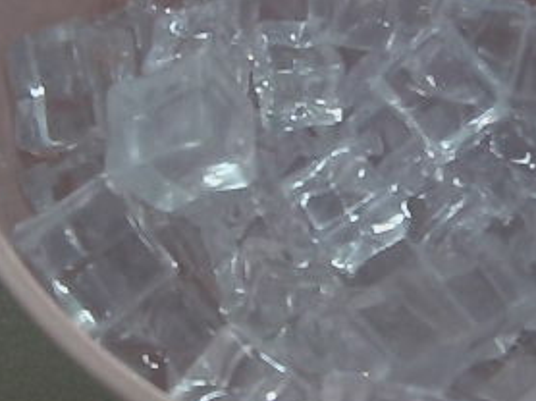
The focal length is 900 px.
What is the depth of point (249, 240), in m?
0.173
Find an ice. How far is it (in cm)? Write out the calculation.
Position in the image: (182, 143)
Edges: (156, 71), (200, 197)
Apparent size = √((200 − 156)² + (197 − 71)²) = 133 px
Real size ≈ 2.8 cm
Depth = focal length × real size ÷ apparent size = 900 × 2.8 ÷ 133 = 18.9 cm
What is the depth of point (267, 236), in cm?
17.6
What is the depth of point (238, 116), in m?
0.183
